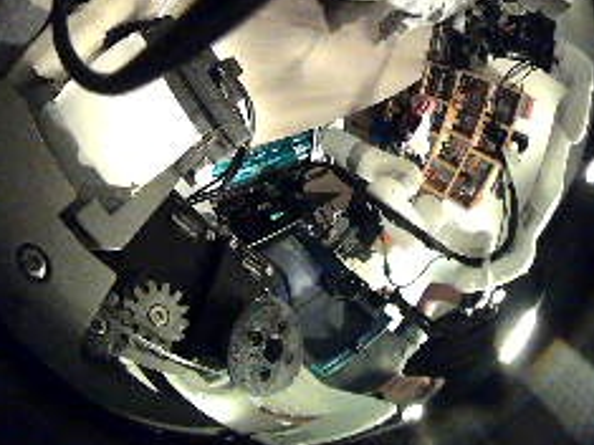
Operator: Find the distance between the surface at <375, 16> and the surface at <248, 26>.
Robot: 35.8 centimetres.
Operator: Find the distance between the surface at <297, 49> and the camera.
Robot: 22.8 centimetres.
Operator: Which one's further back, the surface at <284, 125> or the surface at <415, 34>?
Robot: The surface at <415, 34>.
Operator: Say the depth of the surface at <375, 16>.
Robot: 25.6 centimetres.
Operator: Please report the distance between the lens and the surface at <248, 26>.
Robot: 15.8 centimetres.
